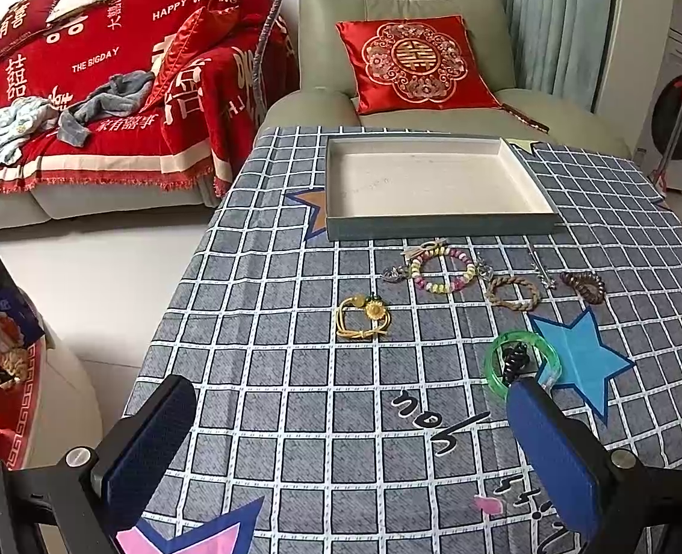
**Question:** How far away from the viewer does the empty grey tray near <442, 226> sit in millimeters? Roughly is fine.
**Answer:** 411

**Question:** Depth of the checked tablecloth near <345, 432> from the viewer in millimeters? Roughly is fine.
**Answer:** 277

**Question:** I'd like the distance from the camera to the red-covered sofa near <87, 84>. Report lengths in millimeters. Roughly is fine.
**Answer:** 1286

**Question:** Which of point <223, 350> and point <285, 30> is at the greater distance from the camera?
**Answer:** point <285, 30>

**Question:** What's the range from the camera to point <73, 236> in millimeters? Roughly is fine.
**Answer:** 1323

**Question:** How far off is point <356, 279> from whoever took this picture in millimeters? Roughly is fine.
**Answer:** 388

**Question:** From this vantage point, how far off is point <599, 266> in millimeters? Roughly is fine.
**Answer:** 383

